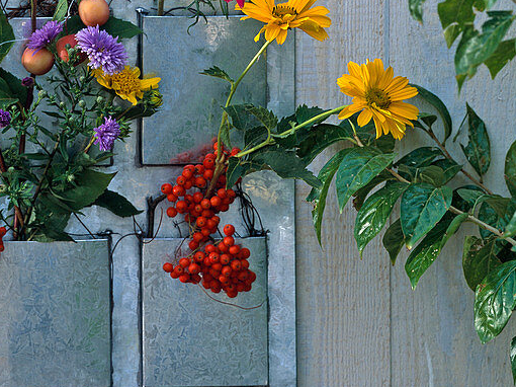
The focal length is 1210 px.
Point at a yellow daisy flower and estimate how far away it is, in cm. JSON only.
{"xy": [285, 14], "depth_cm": 98.5}
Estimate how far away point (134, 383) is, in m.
1.076
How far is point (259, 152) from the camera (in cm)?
104.4
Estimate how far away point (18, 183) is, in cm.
103.9
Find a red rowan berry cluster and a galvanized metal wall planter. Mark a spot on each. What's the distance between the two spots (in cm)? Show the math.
Red rowan berry cluster: at (202, 228), depth ~ 102.3 cm
Galvanized metal wall planter: at (75, 296), depth ~ 105.9 cm
Gap in the image plane ~ 12.8 cm
Depth gap = 105.9 - 102.3 = 3.6 cm
Distance = sqrt(gap in the image plane**2 + depth gap**2) = sqrt(12.8**2 + 3.6**2) = 13.3 cm
